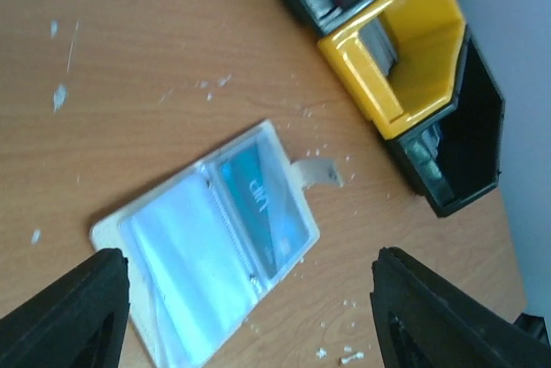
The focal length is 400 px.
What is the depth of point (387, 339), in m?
0.09
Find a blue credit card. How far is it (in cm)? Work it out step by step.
Position in the image: (254, 177)
Edges: (242, 150), (289, 260)
Size in the image = √((289 − 242)² + (260 − 150)²) = 120 px
Real size ≈ 8.6 cm
Distance = focal length × real size ÷ size in the image = 400 × 8.6 ÷ 120 = 28.7 cm
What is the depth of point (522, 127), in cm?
66.6
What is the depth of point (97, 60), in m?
0.23
